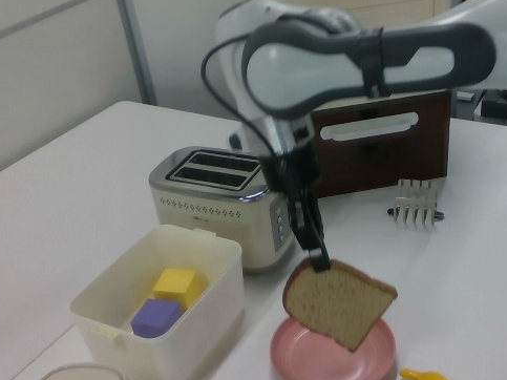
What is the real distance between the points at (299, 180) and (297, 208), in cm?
3.7
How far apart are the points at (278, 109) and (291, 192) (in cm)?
16.7
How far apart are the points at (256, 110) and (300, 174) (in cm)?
9.8
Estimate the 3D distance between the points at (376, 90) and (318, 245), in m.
0.266
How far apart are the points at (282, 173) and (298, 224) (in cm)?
6.6
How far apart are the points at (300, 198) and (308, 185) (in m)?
0.020
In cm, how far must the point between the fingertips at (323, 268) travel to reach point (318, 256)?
3.1
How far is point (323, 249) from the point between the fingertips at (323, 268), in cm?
3.4
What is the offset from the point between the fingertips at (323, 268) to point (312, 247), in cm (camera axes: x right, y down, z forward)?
-1.7, -3.4, -4.6
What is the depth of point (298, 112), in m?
0.669
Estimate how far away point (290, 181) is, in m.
0.802
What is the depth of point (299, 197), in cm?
80.8
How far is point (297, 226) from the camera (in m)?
0.794
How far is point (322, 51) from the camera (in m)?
0.629
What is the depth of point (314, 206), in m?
0.830
